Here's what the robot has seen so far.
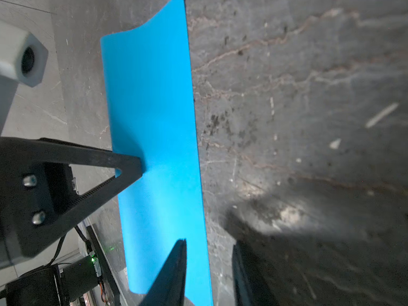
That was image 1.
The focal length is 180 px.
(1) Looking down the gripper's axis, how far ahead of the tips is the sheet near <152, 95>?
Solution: Approximately 6.6 cm
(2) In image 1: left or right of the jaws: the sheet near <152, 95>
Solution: Left
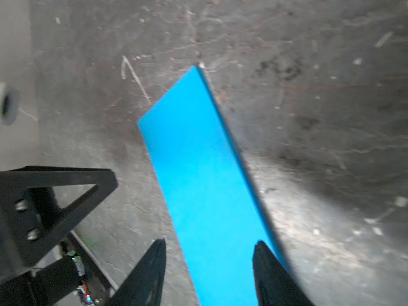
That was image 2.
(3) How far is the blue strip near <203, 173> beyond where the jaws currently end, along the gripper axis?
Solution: Approximately 7.6 cm
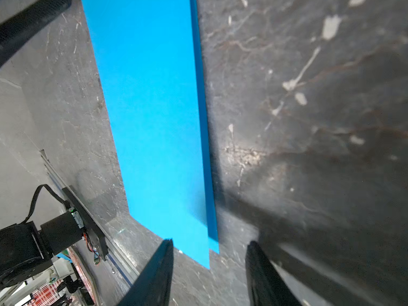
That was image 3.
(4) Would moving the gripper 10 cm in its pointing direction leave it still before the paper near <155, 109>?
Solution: No
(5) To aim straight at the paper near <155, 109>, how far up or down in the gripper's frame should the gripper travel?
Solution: Up by 5.5 cm
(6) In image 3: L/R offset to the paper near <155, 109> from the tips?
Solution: Left by 3.2 cm
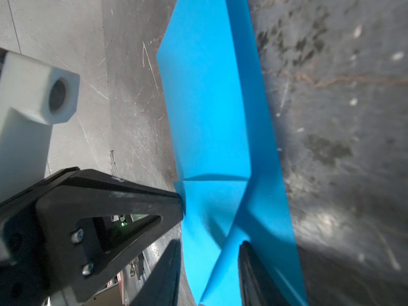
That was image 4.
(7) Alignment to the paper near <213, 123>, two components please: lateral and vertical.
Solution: Right by 0.4 cm / up by 5.3 cm
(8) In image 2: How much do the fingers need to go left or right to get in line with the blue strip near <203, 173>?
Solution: Left by 0.4 cm
